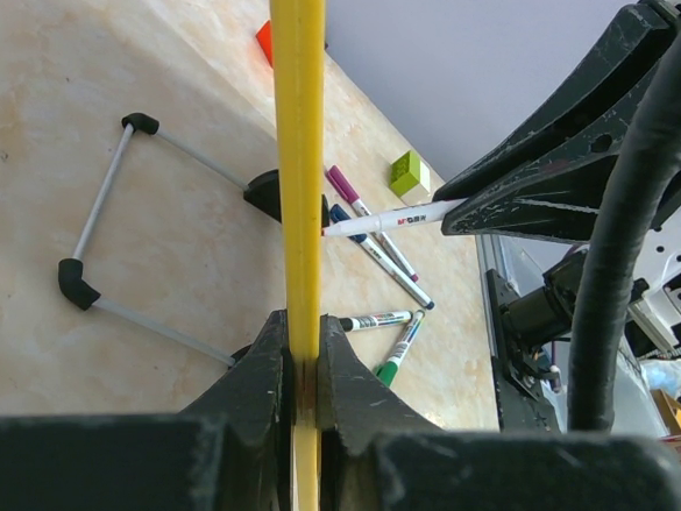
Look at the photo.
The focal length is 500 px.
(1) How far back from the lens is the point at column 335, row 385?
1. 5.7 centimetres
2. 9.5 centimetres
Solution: 2
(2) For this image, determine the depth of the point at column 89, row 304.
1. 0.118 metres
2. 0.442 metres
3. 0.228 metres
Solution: 3
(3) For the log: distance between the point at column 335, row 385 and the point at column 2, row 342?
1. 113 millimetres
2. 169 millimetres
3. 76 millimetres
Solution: 2
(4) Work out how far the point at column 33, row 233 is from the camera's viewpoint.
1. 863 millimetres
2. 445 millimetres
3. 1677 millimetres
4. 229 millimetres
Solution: 4
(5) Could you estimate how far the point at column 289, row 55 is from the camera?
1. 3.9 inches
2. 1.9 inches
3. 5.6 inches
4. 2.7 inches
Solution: 4
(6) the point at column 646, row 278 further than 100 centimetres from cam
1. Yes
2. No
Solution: 2
